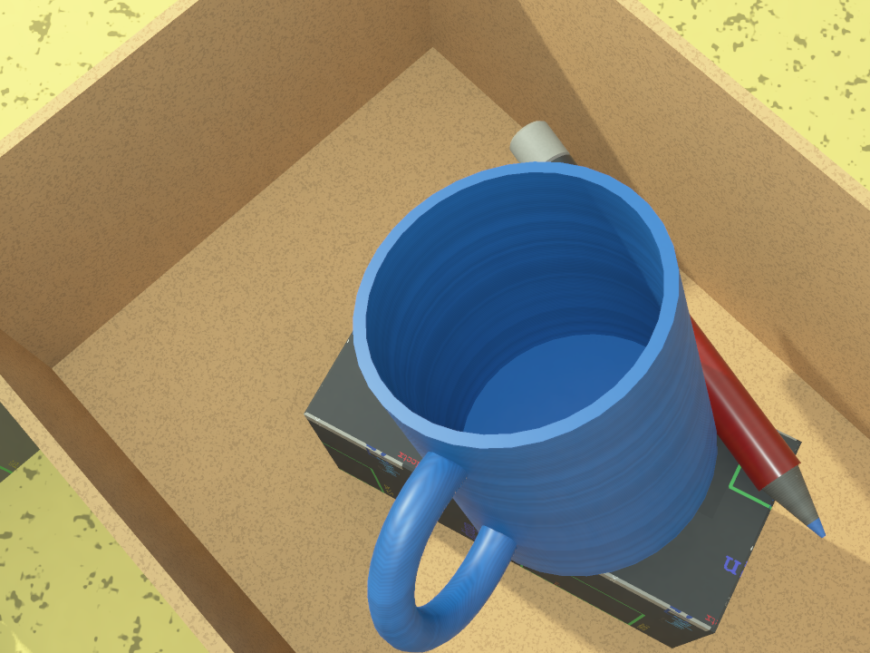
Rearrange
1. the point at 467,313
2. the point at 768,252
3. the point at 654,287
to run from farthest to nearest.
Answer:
the point at 768,252, the point at 467,313, the point at 654,287

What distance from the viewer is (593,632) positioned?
376mm

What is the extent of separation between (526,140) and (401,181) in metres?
0.11

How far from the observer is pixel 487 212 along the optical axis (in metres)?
0.27

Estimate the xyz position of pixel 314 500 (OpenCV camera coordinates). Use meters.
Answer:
(-0.042, 0.060, 0.395)

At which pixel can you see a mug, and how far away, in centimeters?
[522, 350], 31.9 centimeters

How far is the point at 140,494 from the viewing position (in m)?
0.35

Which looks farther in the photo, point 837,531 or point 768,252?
point 837,531

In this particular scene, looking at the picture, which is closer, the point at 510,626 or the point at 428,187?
the point at 510,626

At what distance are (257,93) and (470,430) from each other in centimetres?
14.6

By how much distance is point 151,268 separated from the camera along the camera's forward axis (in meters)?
0.42

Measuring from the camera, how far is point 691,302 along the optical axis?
41.1 centimetres

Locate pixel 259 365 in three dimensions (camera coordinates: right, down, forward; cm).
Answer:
(-6.4, 1.4, 41.2)

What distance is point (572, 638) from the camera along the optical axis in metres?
0.38

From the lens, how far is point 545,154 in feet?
1.08

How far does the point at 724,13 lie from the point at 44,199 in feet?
0.89

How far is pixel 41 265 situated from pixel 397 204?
133mm

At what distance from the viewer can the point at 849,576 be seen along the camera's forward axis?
37.8 cm
